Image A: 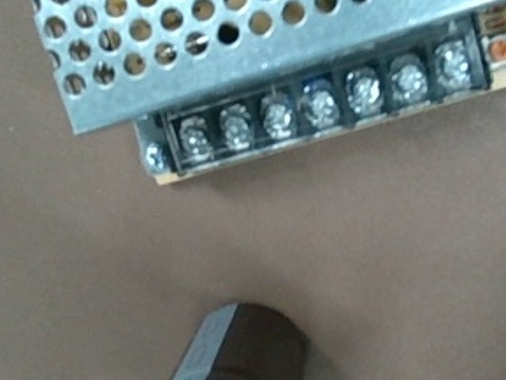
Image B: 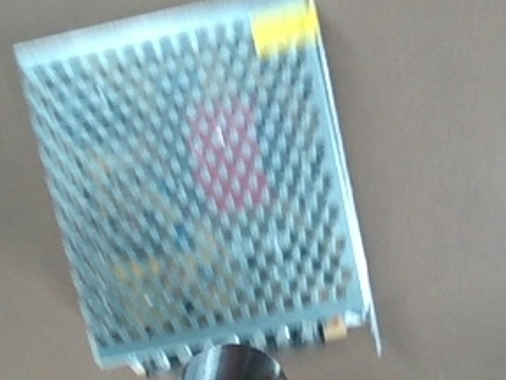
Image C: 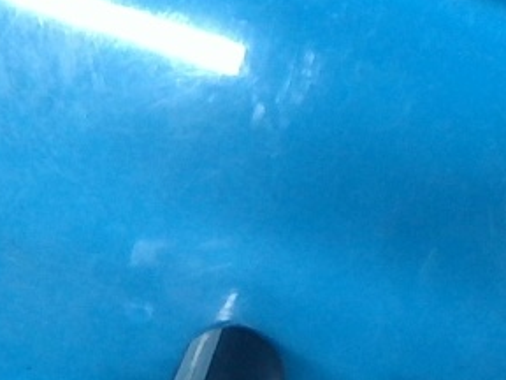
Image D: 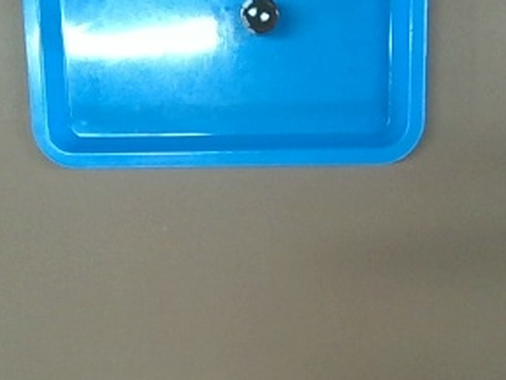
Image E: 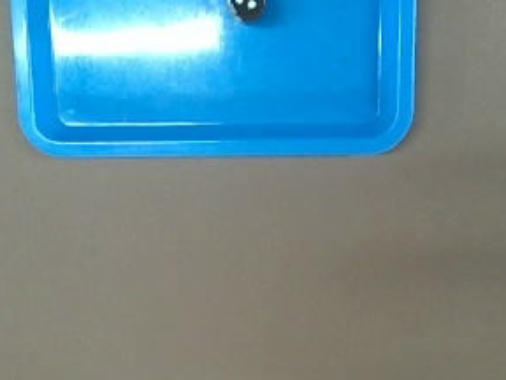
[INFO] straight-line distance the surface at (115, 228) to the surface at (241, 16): 22.1 cm
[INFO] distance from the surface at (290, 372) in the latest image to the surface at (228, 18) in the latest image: 32.5 cm
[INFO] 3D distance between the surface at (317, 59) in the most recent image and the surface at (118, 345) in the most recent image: 31.9 cm
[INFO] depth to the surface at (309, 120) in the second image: 21.4 cm
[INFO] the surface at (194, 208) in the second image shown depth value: 22.0 cm
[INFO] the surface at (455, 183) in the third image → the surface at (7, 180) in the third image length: 11.9 cm
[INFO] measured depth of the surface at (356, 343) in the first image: 16.6 cm
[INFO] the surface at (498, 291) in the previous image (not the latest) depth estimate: 61.8 cm
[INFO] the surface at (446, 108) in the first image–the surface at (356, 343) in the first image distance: 6.1 cm
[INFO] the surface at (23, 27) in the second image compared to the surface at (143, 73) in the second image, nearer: the surface at (143, 73) in the second image
